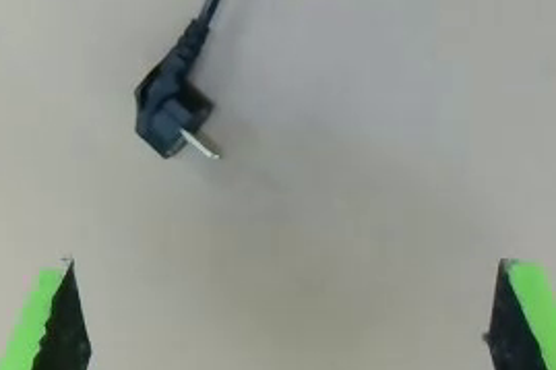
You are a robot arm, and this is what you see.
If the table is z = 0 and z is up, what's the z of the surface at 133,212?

It's 0.000 metres up.

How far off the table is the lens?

The camera is at 0.383 metres.

